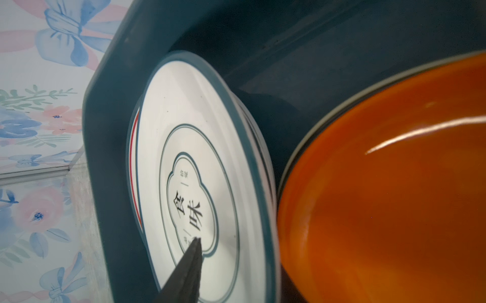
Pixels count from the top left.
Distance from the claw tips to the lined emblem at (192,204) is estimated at 5.1 centimetres.
